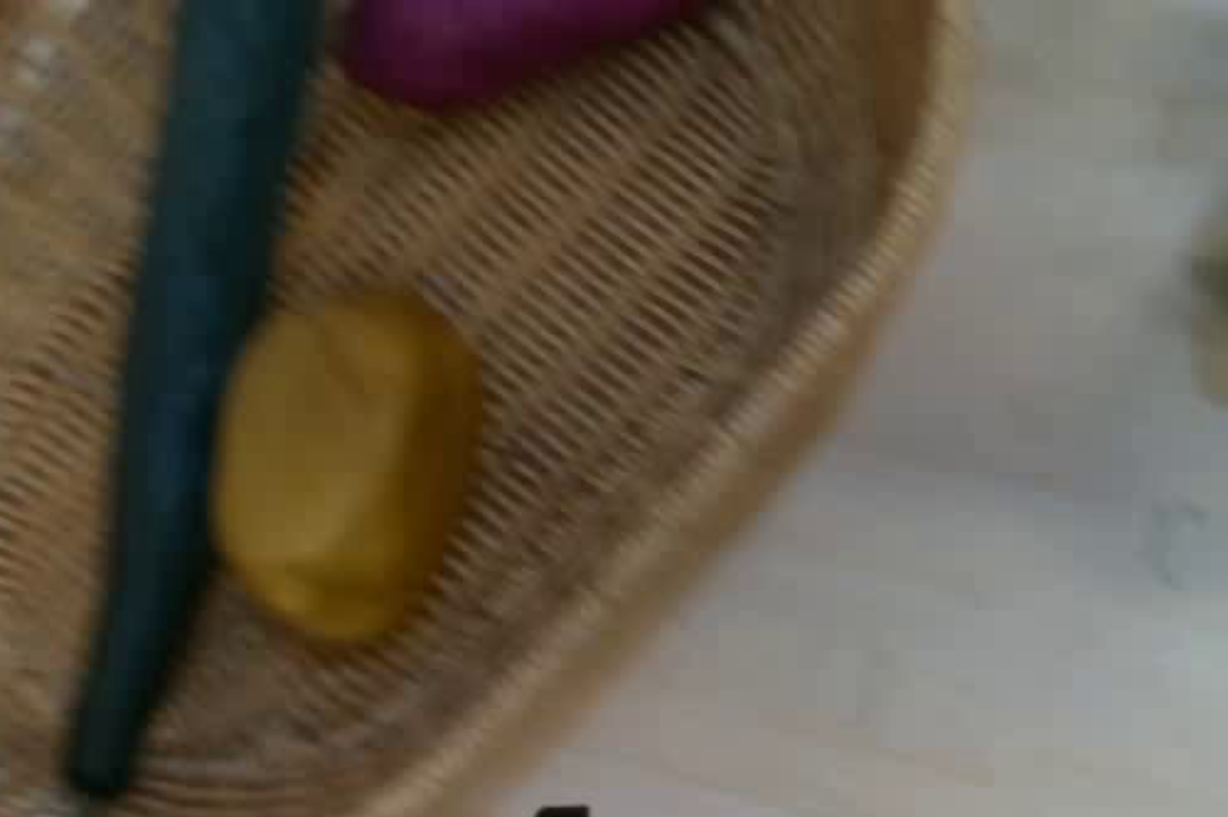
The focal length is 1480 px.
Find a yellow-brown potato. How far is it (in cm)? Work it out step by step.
Pixel: (353, 412)
Opposite edges: (303, 630), (384, 293)
Size in pixels = √((384 - 303)² + (630 - 293)²) = 347 px
Real size ≈ 8.6 cm
Depth = focal length · real size / size in pixels = 1480 · 8.6 / 347 = 36.7 cm
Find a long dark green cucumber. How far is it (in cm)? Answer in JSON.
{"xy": [242, 50], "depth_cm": 37.7}
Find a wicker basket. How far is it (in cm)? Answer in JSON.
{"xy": [670, 239], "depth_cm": 41.0}
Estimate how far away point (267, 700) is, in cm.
40.0
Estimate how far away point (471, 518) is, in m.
0.401
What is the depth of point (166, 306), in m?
0.386
